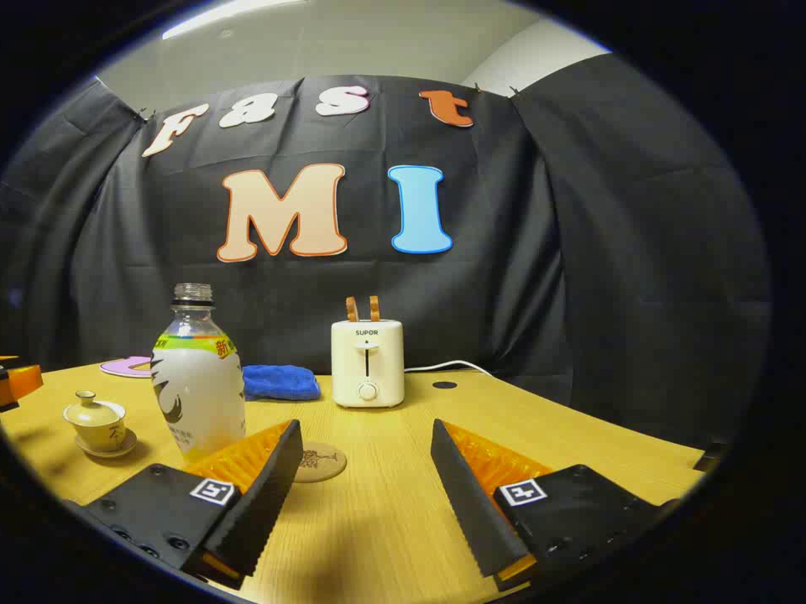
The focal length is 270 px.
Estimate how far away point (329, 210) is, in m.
0.72
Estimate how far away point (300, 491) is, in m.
0.21
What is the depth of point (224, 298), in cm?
73.2
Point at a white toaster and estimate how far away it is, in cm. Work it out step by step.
Location: (368, 362)
Endpoints: (332, 363), (403, 363)
Size in the image = 403 − 332 = 71 px
Actual size ≈ 13.1 cm
Distance from the camera = focal length × actual size / size in the image = 270 × 13.1 / 71 = 49.8 cm
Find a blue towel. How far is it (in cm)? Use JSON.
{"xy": [279, 382], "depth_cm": 52.3}
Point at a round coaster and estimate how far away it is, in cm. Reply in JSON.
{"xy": [321, 462], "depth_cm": 26.5}
